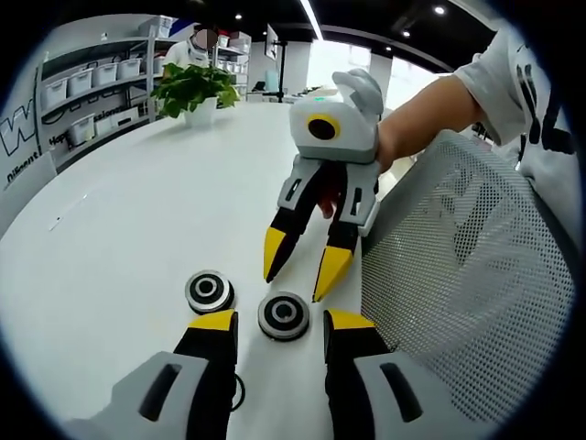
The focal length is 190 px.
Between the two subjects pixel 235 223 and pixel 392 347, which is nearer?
pixel 392 347

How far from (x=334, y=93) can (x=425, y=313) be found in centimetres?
21.0

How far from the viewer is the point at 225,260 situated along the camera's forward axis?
0.199 meters

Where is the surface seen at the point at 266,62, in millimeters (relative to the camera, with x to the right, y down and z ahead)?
(-550, -3939, 3526)

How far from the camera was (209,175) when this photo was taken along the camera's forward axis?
342 mm

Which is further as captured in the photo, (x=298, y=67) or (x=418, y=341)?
(x=298, y=67)

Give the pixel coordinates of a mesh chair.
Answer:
(459, 275)

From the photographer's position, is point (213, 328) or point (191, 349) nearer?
point (191, 349)

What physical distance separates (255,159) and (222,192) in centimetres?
14.8

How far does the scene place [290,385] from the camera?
0.111m

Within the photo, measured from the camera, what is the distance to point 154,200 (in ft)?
0.885

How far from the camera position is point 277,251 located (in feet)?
0.559

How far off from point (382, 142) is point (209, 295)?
0.235 metres

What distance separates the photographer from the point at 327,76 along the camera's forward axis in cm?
388.5

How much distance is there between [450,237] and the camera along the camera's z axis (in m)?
0.145

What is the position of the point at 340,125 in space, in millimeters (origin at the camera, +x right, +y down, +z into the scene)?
(39, -76, 133)

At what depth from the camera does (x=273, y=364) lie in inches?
4.86

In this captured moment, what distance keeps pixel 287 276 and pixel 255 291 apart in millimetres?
36
